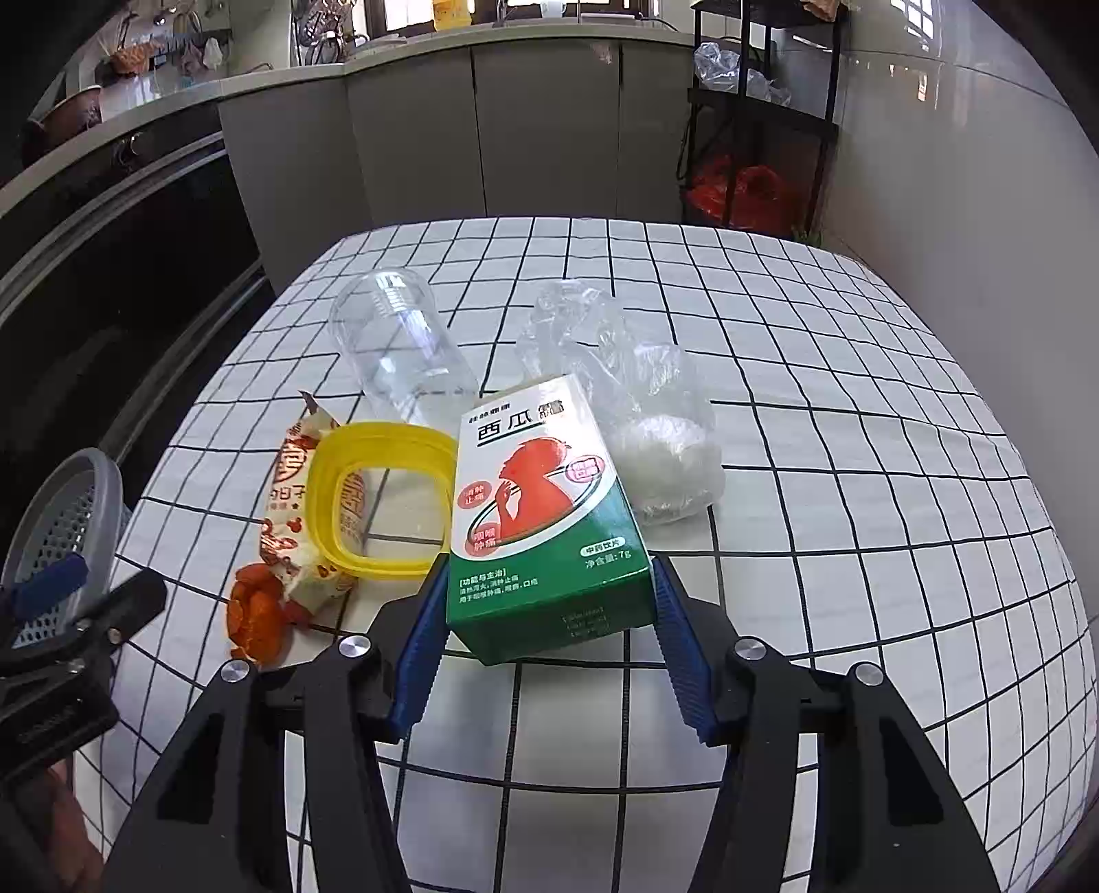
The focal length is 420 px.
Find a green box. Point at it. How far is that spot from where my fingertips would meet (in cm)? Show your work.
Where the fingertips would meet: pixel (555, 585), depth ≈ 12.9 cm
Green box: pixel (547, 550), depth ≈ 10.4 cm
Ahead = object depth - fingertip depth = 10.4 - 12.9 = -2.5 cm
Right of the fingertips ≈ -0.2 cm
Down from the fingertips ≈ -1.6 cm
Total distance = √(ahead² + right² + down²) = √((-2.5)² + (-0.2)² + (-1.6)²) = 3.0 cm
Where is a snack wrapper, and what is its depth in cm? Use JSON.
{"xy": [310, 581], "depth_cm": 13.2}
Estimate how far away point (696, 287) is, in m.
0.31
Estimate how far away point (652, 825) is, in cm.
10.2
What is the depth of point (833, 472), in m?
0.19
